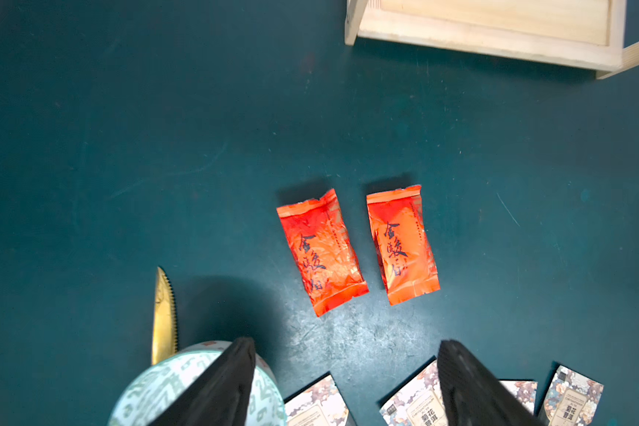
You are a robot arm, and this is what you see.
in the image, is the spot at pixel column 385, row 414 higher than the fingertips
no
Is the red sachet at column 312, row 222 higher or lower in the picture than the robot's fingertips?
higher
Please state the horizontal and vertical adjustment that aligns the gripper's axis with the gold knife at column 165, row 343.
left 16.1 centimeters, down 10.7 centimeters
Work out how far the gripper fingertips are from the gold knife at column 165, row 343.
21.1 centimeters
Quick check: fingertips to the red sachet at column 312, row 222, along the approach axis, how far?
12.8 centimeters
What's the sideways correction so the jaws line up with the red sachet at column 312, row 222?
left 3.0 centimeters
